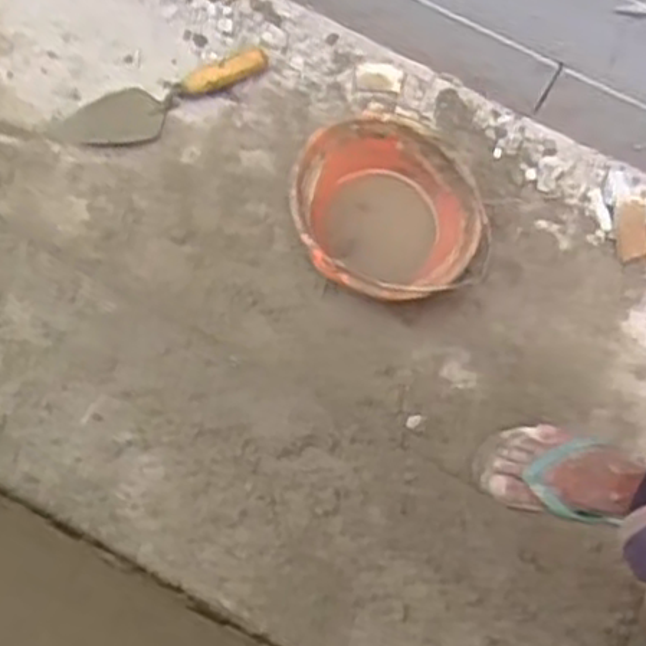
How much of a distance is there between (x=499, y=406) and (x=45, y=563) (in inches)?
25.49

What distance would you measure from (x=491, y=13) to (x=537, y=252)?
35.7 cm

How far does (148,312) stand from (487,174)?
523 millimetres

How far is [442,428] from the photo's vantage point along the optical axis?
135.7 centimetres

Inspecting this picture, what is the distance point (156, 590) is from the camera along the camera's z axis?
1.19 m

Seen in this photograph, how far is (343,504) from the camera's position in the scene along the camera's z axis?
4.232 ft

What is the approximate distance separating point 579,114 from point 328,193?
14.29 inches

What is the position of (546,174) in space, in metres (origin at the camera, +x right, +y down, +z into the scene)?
(0.320, -0.213, 1.370)

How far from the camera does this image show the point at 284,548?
1273mm

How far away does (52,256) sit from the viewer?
1.38m

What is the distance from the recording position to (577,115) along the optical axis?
129.2 centimetres

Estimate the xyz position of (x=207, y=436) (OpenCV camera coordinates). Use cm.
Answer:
(-15.8, 15.5, 131.1)

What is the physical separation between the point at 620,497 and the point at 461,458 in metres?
0.22

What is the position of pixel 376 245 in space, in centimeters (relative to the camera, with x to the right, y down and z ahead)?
(7.8, -11.3, 139.1)

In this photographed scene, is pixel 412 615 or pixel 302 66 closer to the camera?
pixel 412 615

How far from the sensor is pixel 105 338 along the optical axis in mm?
1340

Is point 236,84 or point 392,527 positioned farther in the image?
point 236,84

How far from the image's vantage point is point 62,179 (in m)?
1.40

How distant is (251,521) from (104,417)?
0.816 ft

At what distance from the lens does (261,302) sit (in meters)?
1.36

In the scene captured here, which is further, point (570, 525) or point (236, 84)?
point (236, 84)
